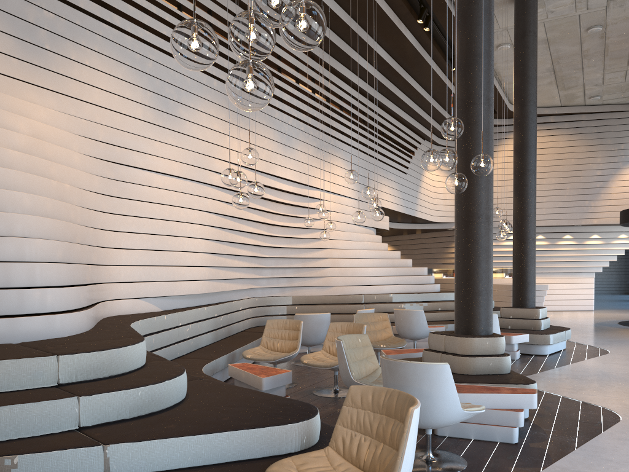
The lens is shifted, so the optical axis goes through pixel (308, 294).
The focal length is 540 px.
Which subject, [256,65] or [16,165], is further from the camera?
[16,165]

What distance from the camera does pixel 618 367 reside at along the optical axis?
7431 mm

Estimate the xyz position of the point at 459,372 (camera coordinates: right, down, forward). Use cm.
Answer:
(145, 75, 521)

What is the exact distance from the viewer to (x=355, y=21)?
958cm

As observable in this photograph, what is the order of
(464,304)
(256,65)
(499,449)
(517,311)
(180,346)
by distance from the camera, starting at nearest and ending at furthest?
(256,65) → (499,449) → (464,304) → (180,346) → (517,311)

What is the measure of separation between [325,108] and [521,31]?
355 centimetres

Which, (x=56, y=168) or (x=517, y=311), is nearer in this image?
(x=56, y=168)

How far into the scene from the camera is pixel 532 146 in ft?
30.0

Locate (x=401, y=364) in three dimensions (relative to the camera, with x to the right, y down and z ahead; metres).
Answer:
(0.62, 0.46, 3.58)

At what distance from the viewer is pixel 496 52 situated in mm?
11917

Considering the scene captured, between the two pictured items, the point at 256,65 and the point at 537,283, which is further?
the point at 537,283

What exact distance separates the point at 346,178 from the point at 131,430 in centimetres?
431

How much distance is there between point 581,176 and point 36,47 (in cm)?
1554

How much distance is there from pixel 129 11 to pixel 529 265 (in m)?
7.11

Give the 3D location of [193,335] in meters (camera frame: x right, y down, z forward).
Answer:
(-1.43, 0.50, 6.73)

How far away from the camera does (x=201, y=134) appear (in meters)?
6.94

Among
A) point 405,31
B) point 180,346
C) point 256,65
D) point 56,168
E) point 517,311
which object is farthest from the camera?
point 405,31

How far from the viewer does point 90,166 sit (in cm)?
536

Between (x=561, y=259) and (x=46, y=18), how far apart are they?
54.0 feet

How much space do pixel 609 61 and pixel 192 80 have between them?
10469 millimetres

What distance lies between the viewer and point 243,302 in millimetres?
9106

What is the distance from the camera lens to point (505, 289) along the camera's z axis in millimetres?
17047

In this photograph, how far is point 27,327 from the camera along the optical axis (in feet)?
11.7
